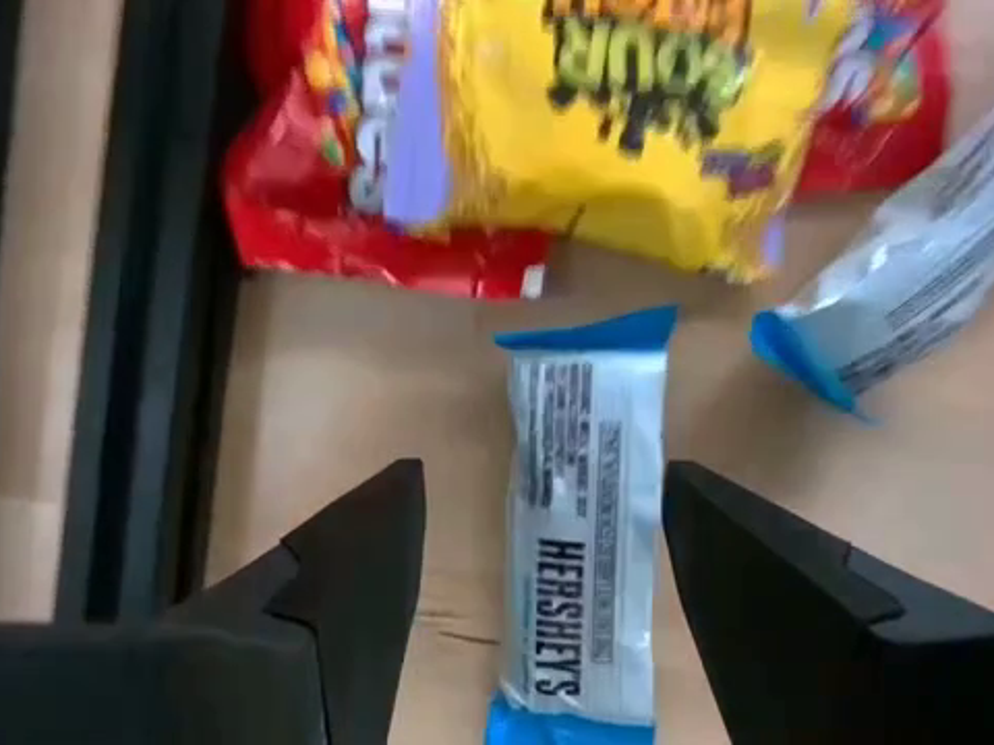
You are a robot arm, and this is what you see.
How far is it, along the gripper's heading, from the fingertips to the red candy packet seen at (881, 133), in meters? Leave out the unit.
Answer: 0.035
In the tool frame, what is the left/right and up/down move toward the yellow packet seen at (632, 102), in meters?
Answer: right by 0.013; up by 0.060
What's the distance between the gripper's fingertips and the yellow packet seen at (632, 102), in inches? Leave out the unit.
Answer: 2.6
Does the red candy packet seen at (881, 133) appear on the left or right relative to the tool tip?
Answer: right
